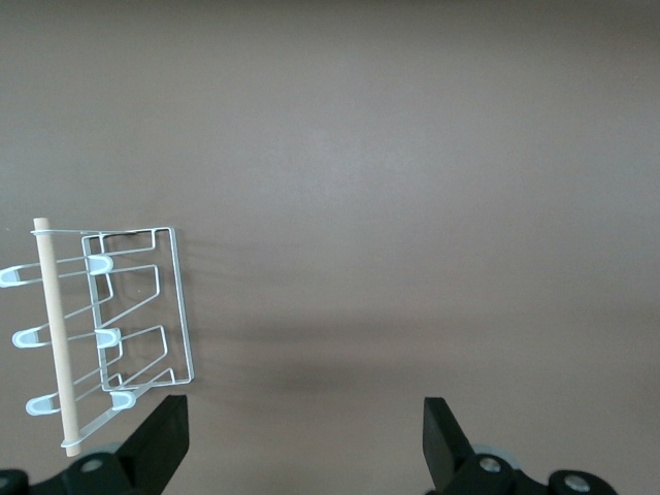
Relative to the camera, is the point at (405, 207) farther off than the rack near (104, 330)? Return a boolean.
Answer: true
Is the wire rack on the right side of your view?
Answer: No, it's on the left side.
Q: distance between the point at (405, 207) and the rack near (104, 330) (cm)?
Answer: 40.5 centimetres
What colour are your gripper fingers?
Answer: Black
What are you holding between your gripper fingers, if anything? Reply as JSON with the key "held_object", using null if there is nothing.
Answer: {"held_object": null}
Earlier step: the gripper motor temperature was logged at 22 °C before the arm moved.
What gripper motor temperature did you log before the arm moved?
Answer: The gripper motor temperature was logged at 22 °C.
